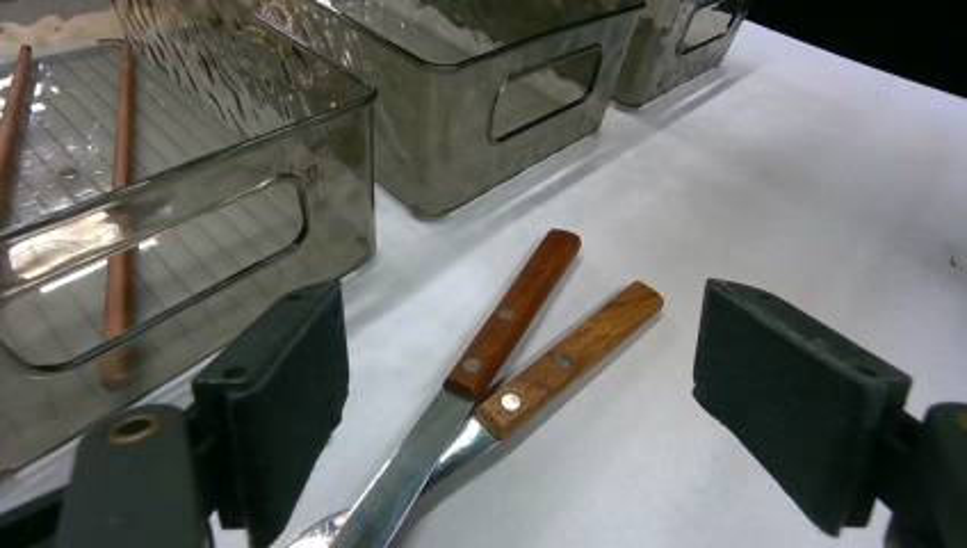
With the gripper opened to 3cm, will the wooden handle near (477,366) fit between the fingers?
Yes.
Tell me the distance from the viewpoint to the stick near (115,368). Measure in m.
About 0.143m.
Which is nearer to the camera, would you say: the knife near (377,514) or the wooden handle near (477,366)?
The knife.
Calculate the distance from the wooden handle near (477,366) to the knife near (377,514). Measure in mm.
About 55mm.
